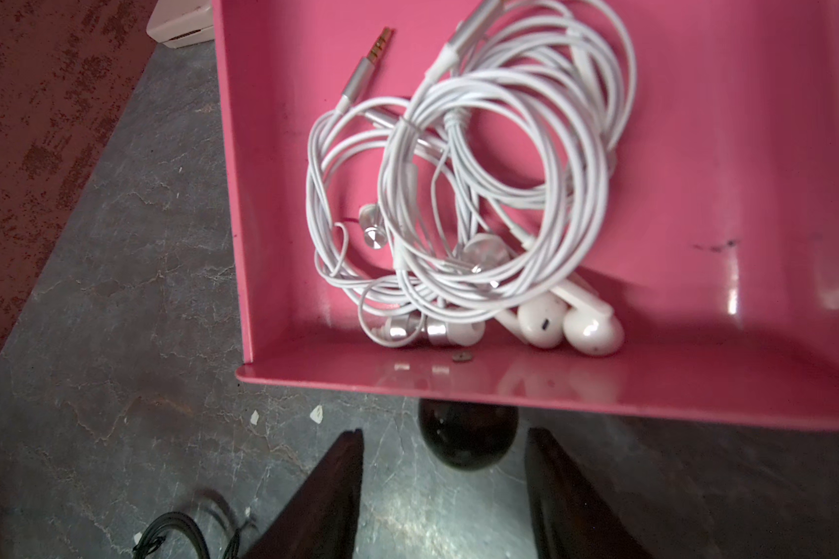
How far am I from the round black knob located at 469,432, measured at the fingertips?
10 mm.
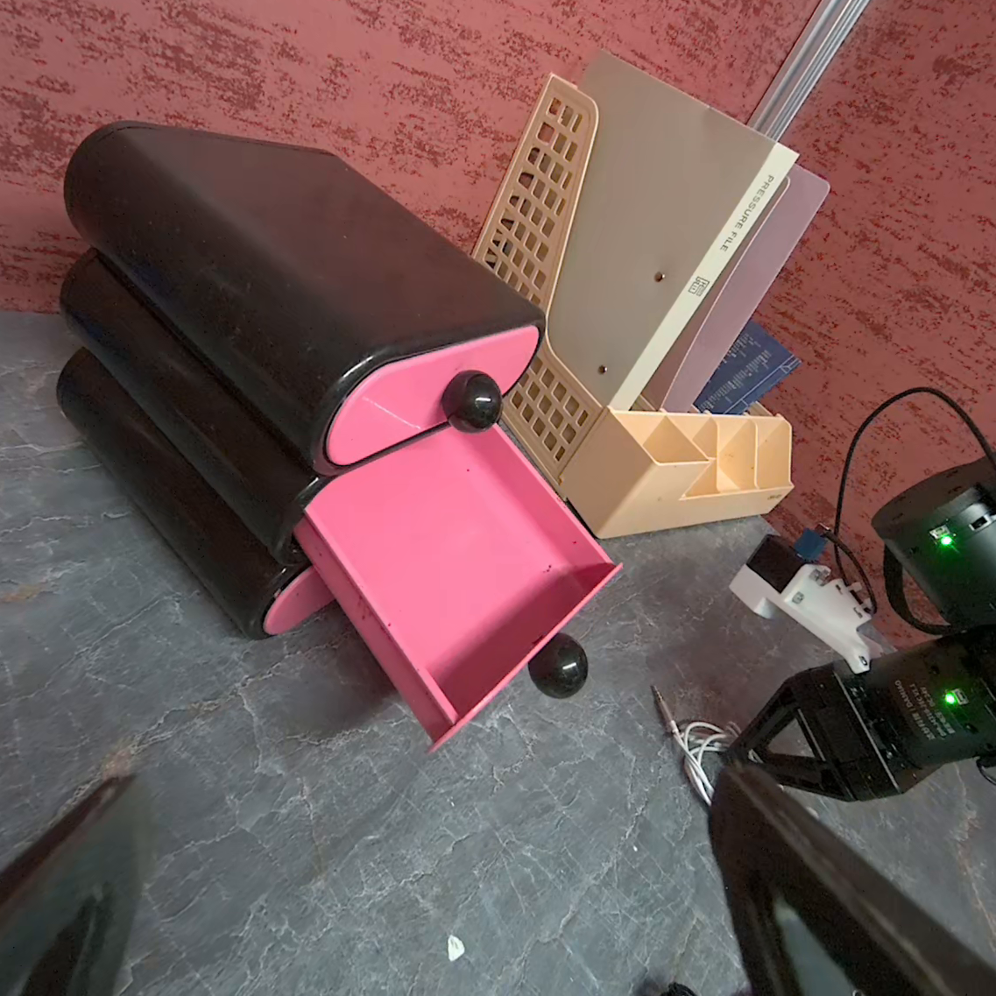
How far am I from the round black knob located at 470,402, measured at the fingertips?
214 mm.
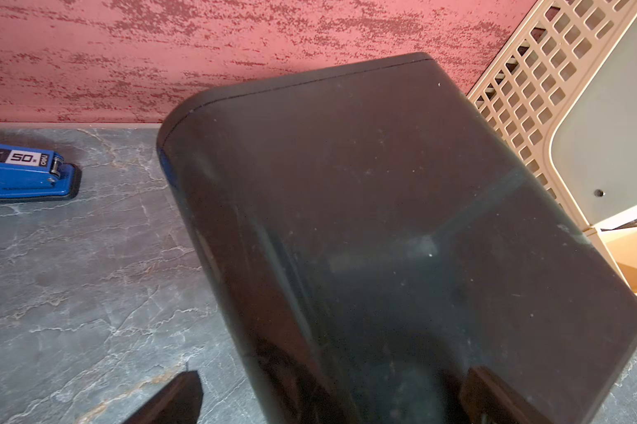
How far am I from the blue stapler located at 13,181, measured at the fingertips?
329 mm.
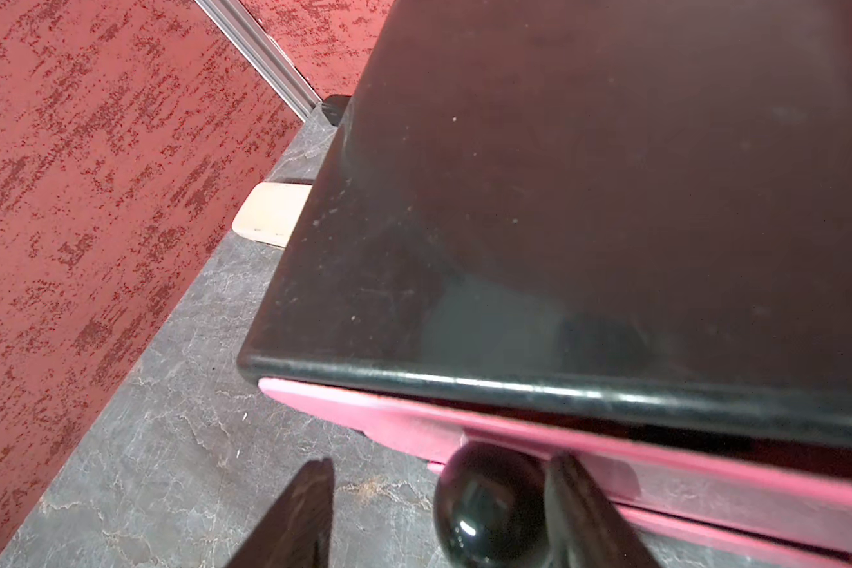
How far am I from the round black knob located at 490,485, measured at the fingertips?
13 mm.
